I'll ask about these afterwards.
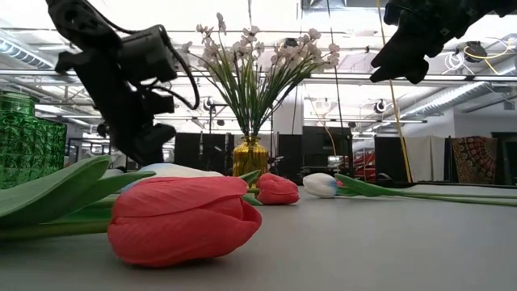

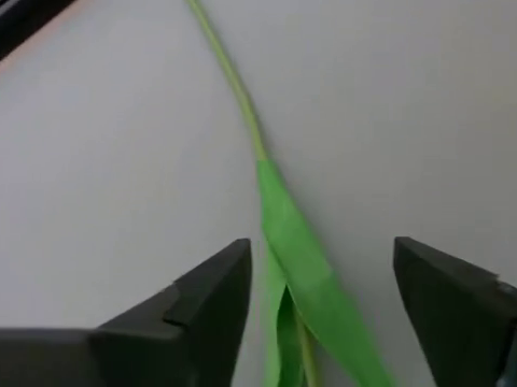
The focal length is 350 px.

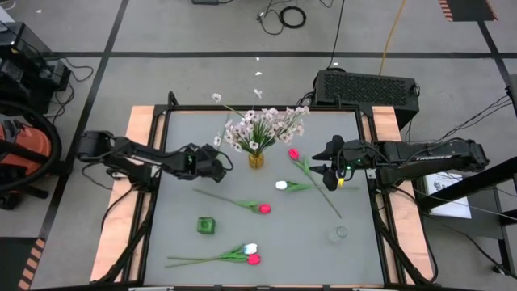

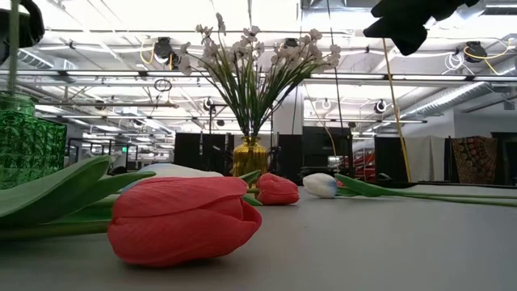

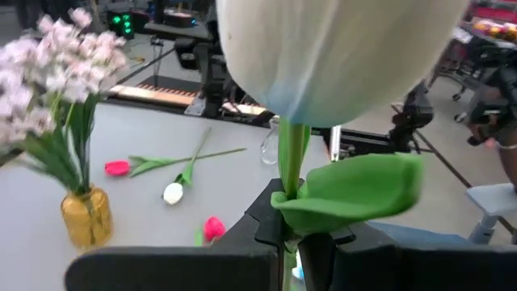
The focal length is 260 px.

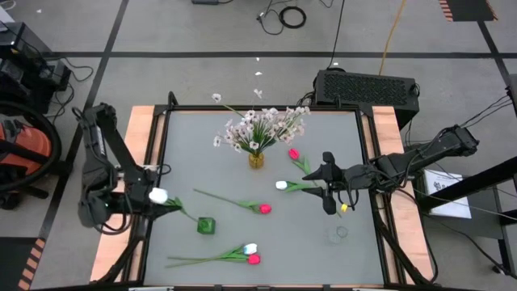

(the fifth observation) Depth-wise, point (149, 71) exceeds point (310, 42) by 334 centimeters.
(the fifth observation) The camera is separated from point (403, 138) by 83 centimeters.
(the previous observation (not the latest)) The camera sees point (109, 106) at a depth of 80 centimeters.
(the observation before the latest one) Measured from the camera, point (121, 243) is 42 centimeters away.
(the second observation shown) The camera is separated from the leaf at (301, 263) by 13 centimeters.
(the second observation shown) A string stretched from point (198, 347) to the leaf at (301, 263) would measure 7 centimeters.
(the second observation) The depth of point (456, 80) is 14 centimeters.
